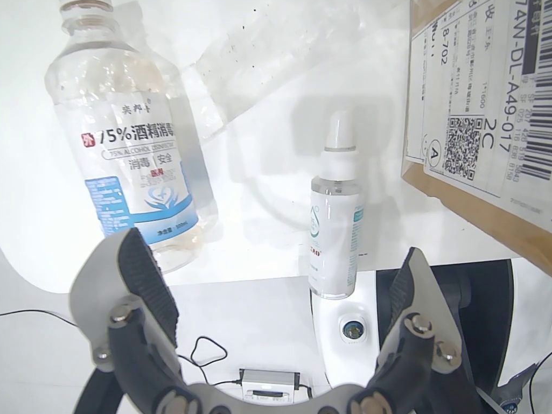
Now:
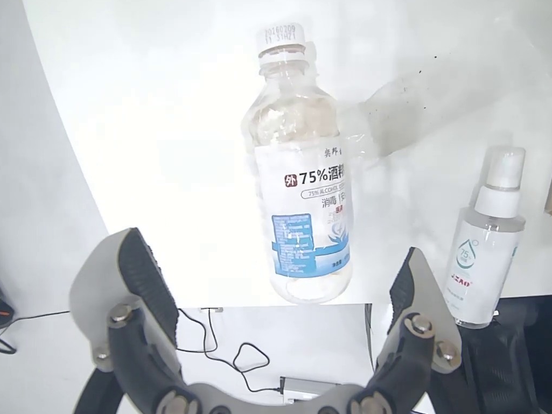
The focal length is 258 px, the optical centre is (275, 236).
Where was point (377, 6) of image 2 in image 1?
out of view
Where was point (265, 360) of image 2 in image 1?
[223, 353]
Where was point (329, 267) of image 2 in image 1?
[154, 235]
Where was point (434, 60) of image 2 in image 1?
[254, 14]
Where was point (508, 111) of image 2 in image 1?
[345, 69]
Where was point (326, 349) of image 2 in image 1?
[281, 338]
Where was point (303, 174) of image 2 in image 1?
[100, 133]
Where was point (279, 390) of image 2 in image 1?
[238, 382]
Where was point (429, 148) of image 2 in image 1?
[271, 112]
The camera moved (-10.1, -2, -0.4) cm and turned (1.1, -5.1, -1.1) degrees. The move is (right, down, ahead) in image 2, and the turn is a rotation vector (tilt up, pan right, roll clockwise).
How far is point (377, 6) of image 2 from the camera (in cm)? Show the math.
In image 1: out of view, so can't triangulate
Depth: about 15.9 cm
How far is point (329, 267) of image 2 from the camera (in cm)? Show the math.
In image 1: (154, 235)
Lens distortion: small
Corrected for the turn = (154, 235) rotated by (-1.1, 5.1, 1.1) degrees = (181, 238)
Parallax in x = 181 - 329 = -148 px
Pixels from centre = 181 - 275 = -94 px
Depth = (focal length * move right - pixels from centre * move ahead) / parallax = (258 * (-10.1) - (-94) * (-0.4)) / (-148) = (-2605.8 - 37.6) / (-148) = -2643.4 / (-148) = 17.9 cm
